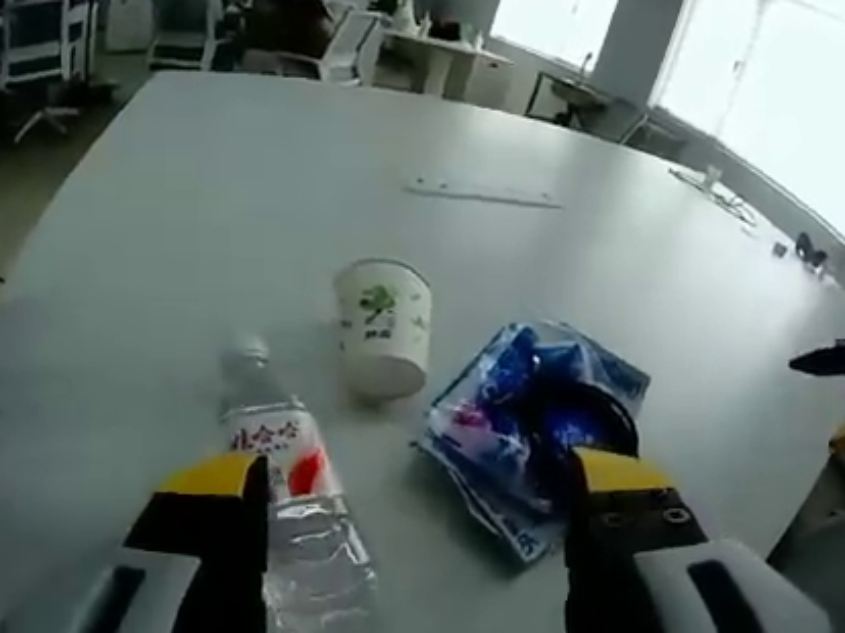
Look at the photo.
If a gradient fades the image to black at its bottom edge, which of the upright paper cup or the long white strip would be dimmed more? Return JSON. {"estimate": "the upright paper cup"}
Poking the blue packet at 531,415 so it drifts toward the upright paper cup: left or right side, as the camera sees it? Return JSON. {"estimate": "right"}
Suppose each object is pasted where the other one was. Is the upright paper cup now to the left or right of the blue packet at 531,415? Return JSON. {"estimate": "right"}
A laser rangefinder at the camera fires one pulse that strikes both the long white strip and the upright paper cup. Does the reflection off the long white strip come back earlier? Return JSON. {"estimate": "no"}
